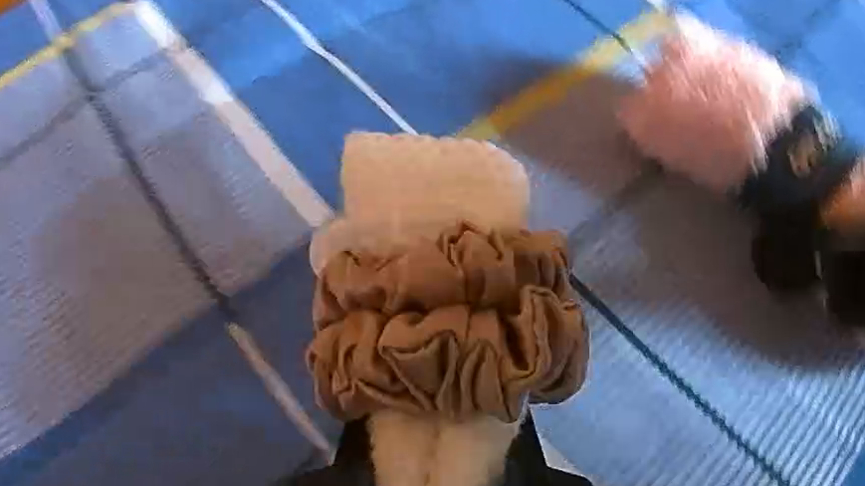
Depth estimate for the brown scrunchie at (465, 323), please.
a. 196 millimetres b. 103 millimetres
b
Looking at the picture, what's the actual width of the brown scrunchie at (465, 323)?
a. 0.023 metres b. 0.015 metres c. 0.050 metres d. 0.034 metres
d
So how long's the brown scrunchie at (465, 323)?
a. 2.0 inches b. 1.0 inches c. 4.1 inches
a
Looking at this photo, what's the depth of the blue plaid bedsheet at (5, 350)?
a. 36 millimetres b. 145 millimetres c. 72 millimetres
b
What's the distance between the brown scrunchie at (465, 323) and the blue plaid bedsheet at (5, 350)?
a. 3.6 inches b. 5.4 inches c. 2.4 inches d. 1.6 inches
b
